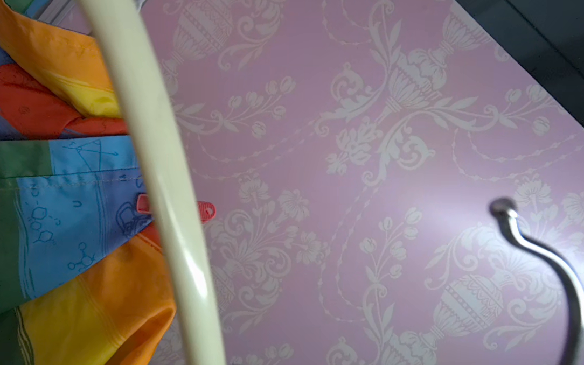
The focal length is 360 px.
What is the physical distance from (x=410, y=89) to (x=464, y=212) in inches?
7.29

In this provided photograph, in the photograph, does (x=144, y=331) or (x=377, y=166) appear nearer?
(x=144, y=331)

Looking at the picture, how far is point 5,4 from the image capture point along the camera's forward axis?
0.646 feet

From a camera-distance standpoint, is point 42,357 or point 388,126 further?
point 388,126

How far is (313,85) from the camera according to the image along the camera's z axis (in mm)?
561

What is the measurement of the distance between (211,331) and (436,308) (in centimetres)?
60.7

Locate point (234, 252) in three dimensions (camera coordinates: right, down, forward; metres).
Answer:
(-0.095, 0.104, 0.573)

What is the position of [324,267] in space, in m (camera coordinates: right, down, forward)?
(0.043, 0.123, 0.587)

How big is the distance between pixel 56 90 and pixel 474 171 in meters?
0.557

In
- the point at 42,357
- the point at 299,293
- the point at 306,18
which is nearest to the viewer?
the point at 42,357

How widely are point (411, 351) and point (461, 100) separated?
0.357m

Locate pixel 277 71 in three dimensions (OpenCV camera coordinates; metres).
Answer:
(-0.026, -0.158, 0.554)

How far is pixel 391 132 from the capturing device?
578 millimetres

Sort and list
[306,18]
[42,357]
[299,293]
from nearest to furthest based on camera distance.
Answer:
[42,357], [306,18], [299,293]

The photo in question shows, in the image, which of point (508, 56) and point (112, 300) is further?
point (508, 56)

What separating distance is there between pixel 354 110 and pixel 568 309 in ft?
1.323

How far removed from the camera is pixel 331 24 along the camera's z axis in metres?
0.556

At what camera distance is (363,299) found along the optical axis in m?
0.596

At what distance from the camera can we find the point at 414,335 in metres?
0.606

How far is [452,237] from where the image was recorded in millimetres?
597

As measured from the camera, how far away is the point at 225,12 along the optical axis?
538 millimetres

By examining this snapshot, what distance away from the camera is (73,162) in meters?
0.215

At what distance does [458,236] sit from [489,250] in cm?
4.6
